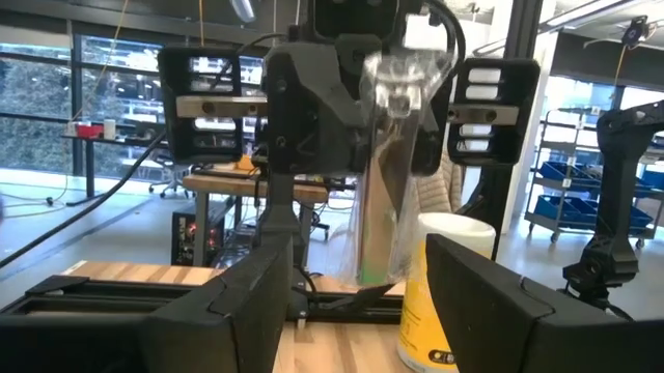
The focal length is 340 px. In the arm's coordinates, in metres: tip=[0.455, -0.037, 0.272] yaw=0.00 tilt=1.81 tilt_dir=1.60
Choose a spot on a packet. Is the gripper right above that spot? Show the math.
Packet: at (392, 155)
Where the gripper would land: (365, 248)
Offset right in the picture: about 0.004 m
Offset up in the picture: about -0.004 m
Picture right, in the arm's axes = (cos(yaw), sin(yaw)) = (cos(0.00), sin(0.00)) = (1.000, 0.000)
Picture up, in the arm's axes = (-sin(yaw), cos(yaw)) = (0.000, 1.000)
Move = offset right * picture right + offset up * picture up = 0.004 * (1.000, 0.000) + (-0.004) * (0.000, 1.000) = (0.004, -0.004) m
New position = tip + move = (0.455, -0.037) + (0.004, -0.004) = (0.459, -0.041) m
Length of the move = sqrt(0.004^2 + (-0.004)^2) = 0.006 m
Lined up (within 0.02 m)? 0.006 < 0.02, so yes
